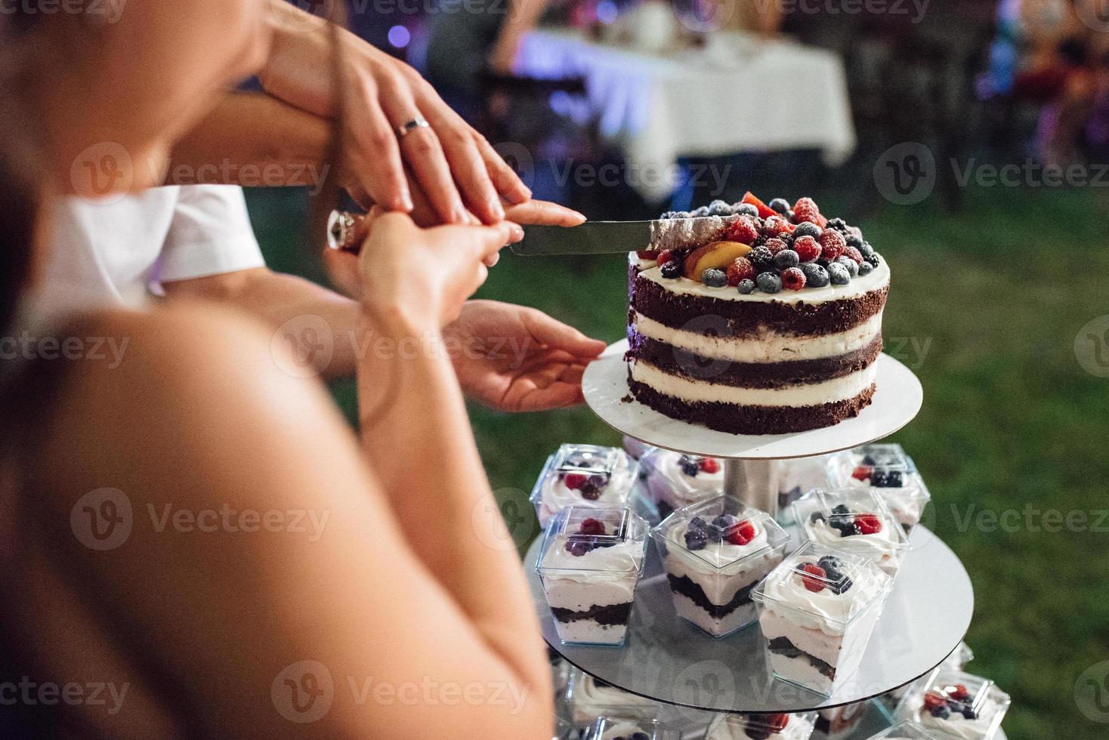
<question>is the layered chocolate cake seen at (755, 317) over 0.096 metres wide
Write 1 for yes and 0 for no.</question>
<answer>1</answer>
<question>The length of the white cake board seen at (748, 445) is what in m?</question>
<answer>Around 0.243 metres.</answer>
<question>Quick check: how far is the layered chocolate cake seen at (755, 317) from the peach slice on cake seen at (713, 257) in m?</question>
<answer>Around 0.057 metres.</answer>
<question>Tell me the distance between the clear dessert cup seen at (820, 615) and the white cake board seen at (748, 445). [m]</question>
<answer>Around 0.135 metres.</answer>
